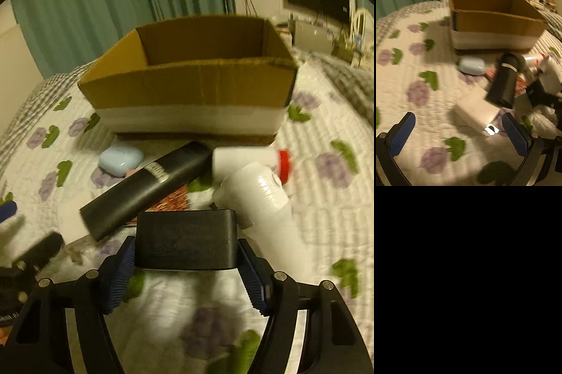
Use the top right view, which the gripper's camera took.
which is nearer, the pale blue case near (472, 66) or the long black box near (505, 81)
The long black box is closer to the camera.

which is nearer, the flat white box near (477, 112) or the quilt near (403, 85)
The flat white box is closer to the camera.

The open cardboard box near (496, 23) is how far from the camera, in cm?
The open cardboard box near (496, 23) sits about 15.1cm away.

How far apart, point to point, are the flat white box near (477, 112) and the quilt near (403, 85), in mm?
The distance is about 130mm.

